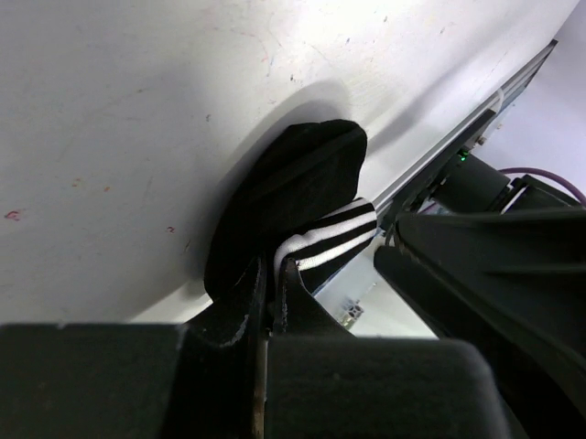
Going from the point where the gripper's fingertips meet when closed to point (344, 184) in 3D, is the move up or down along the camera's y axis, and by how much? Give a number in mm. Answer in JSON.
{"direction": "up", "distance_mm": 34}

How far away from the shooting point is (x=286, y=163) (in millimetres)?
122

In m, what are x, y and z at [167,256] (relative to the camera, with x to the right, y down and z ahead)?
(-0.039, 0.011, 0.113)

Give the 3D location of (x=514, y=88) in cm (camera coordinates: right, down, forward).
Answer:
(28.9, -17.4, 46.1)

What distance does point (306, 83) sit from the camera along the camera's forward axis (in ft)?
0.358

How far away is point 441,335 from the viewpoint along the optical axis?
15.7 cm

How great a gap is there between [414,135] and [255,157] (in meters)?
0.167

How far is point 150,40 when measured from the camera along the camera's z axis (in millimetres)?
64

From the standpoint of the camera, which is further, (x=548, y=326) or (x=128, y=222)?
(x=548, y=326)

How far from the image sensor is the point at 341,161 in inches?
5.56

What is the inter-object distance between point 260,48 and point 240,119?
0.75 inches

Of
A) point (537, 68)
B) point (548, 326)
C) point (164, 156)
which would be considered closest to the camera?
point (164, 156)

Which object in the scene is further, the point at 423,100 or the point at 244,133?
the point at 423,100

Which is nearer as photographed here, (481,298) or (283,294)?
(283,294)

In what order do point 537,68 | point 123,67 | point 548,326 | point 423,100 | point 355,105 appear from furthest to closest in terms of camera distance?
1. point 537,68
2. point 423,100
3. point 355,105
4. point 548,326
5. point 123,67

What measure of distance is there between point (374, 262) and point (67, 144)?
141 mm

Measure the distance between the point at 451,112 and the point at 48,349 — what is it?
314 millimetres

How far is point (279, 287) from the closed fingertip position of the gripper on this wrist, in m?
0.042

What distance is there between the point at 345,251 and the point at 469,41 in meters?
0.147

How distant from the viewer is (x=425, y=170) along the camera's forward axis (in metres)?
0.345

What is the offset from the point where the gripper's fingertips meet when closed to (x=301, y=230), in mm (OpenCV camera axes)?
(10, -14, 0)

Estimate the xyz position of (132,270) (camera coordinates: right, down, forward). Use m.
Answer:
(-0.047, 0.014, 0.104)

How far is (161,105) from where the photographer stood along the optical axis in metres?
0.075

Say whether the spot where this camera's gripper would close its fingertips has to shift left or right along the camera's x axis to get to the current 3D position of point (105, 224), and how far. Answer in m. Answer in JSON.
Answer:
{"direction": "left", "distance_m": 0.038}

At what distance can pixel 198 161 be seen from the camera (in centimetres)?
9.5

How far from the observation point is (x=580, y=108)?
510mm

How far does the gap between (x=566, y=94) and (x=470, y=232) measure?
20.83 inches
